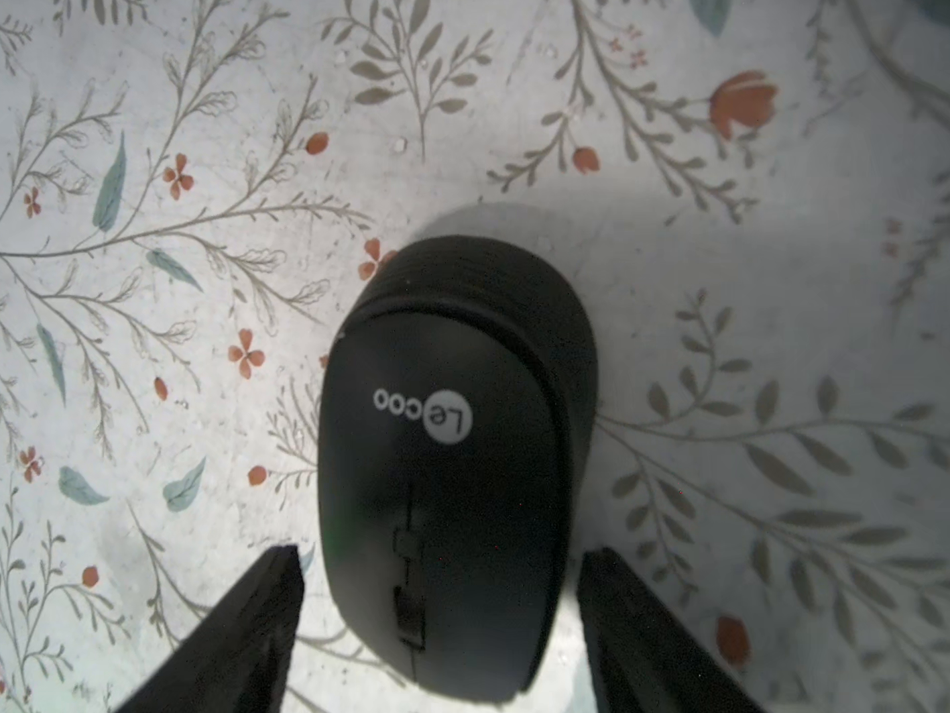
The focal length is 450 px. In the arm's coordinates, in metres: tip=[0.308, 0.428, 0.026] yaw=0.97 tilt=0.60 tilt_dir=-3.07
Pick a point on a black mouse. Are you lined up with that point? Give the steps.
Black mouse: at (446, 464)
Where the gripper would land if lowered vertically: (446, 571)
Gap right in the picture: about 0.005 m
Gap up in the picture: about 0.025 m
Picture right, in the arm's axes = (cos(yaw), sin(yaw)) = (cos(0.97), sin(0.97)) = (0.565, 0.825)
Picture up, in the arm's axes = (-sin(yaw), cos(yaw)) = (-0.825, 0.565)
Move = gap right * picture right + gap up * picture up = 0.005 * (0.565, 0.825) + 0.025 * (-0.825, 0.565) = (-0.018, 0.018) m
New position = tip + move = (0.308, 0.428) + (-0.018, 0.018) = (0.290, 0.446) m
Distance to move = sqrt((-0.018)^2 + 0.018^2) = 0.025 m
Lined up (within 0.02 m)? 0.025 >= 0.02, so no
